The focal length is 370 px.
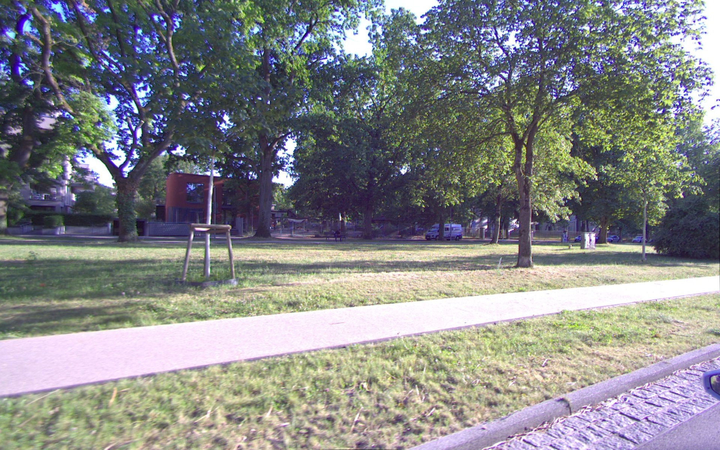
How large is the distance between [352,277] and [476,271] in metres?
3.82

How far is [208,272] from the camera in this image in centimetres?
746

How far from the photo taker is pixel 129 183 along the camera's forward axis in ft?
62.3

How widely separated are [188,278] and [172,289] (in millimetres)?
662

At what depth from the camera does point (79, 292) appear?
586 centimetres

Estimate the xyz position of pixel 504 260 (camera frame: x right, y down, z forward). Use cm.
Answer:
(537, 118, 1394)

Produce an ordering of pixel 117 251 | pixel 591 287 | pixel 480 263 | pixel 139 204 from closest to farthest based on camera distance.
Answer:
pixel 591 287 < pixel 480 263 < pixel 117 251 < pixel 139 204

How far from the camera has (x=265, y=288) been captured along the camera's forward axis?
6719 millimetres

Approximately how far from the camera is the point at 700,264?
16.0 meters

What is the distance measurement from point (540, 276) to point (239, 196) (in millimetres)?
48619

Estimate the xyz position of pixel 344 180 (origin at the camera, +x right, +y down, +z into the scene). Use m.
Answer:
(-1.89, -4.72, 38.66)

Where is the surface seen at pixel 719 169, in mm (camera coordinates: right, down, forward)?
(21624, -3381, 22406)

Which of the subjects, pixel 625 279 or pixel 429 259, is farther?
pixel 429 259

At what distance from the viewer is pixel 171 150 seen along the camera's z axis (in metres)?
30.5

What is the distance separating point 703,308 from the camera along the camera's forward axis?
7.23m

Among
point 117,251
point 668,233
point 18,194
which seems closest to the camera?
point 117,251

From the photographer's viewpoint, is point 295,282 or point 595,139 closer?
point 295,282

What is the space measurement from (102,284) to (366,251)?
1101 cm

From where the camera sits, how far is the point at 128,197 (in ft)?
62.6

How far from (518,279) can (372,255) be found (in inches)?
238

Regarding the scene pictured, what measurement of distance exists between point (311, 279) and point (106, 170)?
16703 millimetres

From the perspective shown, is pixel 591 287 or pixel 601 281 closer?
pixel 591 287

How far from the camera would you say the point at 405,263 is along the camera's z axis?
38.2 ft
